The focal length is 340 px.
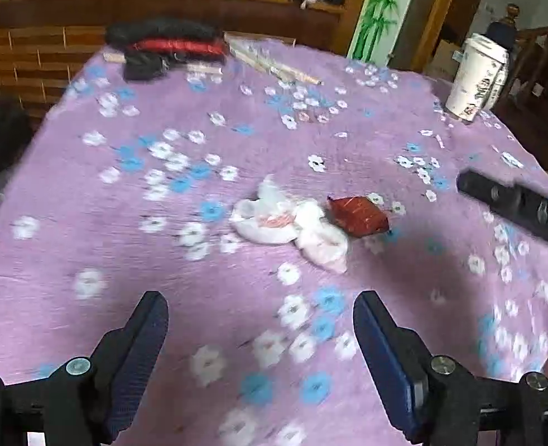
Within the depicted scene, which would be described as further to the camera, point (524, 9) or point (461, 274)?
point (524, 9)

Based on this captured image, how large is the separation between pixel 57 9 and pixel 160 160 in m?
0.664

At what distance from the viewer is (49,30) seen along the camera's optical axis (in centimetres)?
62.9

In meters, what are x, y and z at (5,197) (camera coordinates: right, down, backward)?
(-0.258, -0.022, -0.257)

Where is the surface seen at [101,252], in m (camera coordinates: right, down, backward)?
(-0.137, 0.025, -0.249)

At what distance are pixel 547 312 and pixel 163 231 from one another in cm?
43.5

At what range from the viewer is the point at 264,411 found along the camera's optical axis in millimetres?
199

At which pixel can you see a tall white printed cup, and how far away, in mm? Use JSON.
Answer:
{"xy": [479, 81], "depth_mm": 548}

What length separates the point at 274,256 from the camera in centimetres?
28.8

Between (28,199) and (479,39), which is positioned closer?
(28,199)

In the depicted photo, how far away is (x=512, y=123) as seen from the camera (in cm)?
223.7

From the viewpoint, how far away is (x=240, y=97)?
459 millimetres

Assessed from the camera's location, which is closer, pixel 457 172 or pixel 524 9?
pixel 457 172

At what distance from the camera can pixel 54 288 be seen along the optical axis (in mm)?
216

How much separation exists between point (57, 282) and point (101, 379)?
0.634 ft

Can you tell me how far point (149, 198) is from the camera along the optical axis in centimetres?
29.9

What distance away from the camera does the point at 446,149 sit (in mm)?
504

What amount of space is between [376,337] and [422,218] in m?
0.310
